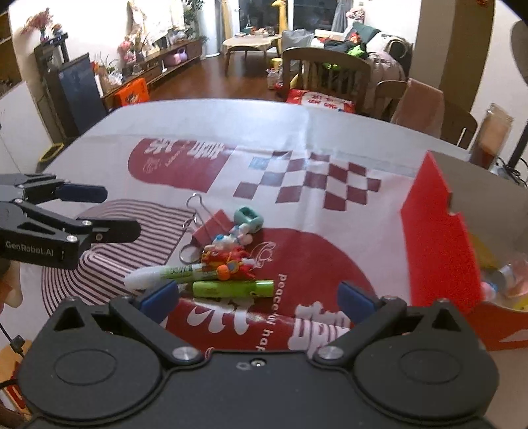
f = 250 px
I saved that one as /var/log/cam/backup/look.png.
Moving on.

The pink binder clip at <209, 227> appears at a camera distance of 27.3 cm.
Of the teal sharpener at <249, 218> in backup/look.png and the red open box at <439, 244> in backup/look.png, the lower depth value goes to the red open box.
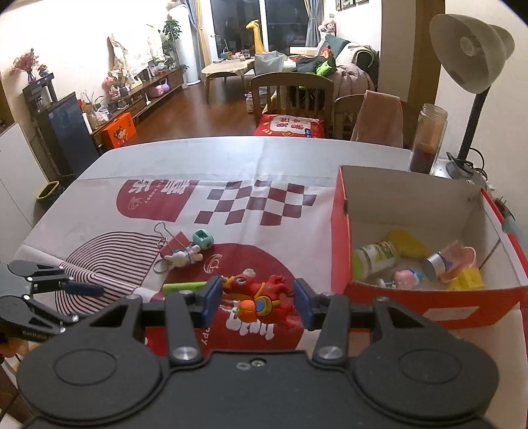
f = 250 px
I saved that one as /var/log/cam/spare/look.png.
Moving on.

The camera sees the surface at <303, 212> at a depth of 42.6 cm.
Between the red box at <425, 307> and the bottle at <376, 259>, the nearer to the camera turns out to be the red box.
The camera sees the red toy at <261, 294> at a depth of 13.3 cm.
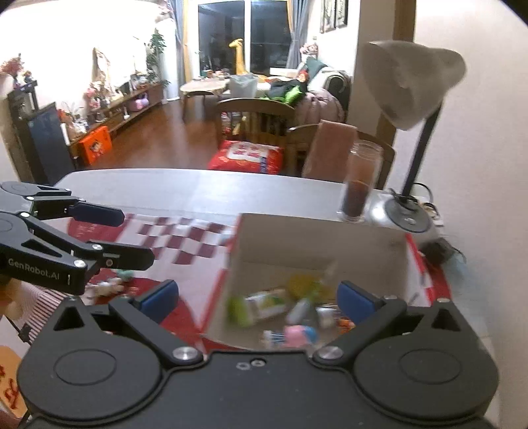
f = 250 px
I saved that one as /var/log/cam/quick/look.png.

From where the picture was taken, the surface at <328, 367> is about 5.0 cm away.
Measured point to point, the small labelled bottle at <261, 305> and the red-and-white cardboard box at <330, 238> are 15.1 cm apart.
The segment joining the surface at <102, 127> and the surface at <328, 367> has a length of 323.4 cm.
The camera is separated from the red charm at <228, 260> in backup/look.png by 23.8 cm.
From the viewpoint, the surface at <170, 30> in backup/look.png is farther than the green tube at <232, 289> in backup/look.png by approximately 243.6 cm.
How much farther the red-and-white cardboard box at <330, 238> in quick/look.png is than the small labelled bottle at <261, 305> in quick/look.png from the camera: 5.8 cm.
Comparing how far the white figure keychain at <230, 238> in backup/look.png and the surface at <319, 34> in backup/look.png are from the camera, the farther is the surface at <319, 34> in backup/look.png.
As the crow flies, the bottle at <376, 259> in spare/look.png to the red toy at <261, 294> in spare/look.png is 21.5 cm.
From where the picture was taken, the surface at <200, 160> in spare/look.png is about 58.0 cm away.
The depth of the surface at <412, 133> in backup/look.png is 46.6 cm.
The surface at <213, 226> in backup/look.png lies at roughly 27.8 cm from the camera.
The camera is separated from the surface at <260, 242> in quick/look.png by 39.4 cm.
